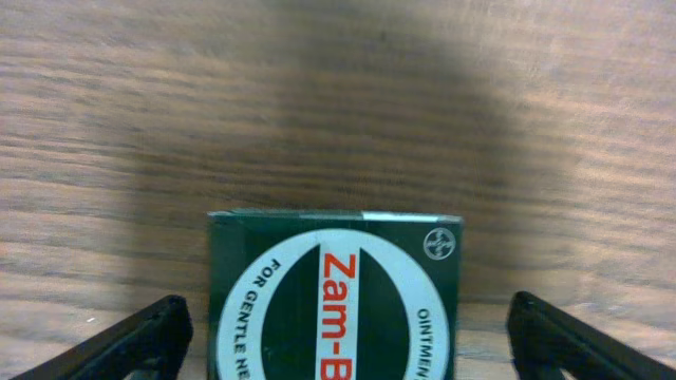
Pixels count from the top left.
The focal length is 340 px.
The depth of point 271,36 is 11cm.
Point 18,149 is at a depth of 11cm.
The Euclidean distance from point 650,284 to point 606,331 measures 2cm.
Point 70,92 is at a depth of 11cm.
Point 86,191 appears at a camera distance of 11cm.
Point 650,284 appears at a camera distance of 12cm.
